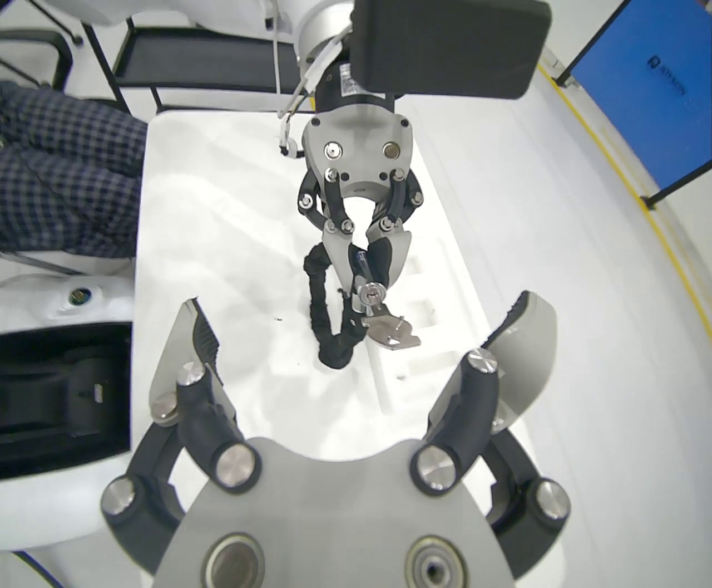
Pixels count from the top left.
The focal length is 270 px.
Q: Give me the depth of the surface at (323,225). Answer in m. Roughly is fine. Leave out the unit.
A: 0.19
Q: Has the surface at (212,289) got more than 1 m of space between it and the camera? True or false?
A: false
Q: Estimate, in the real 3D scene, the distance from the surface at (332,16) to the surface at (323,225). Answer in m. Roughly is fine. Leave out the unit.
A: 0.13
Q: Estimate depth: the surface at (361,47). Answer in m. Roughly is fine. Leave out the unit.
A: 0.09
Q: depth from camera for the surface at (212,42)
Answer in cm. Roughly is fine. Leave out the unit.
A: 94
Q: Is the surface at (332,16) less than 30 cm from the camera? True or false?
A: true
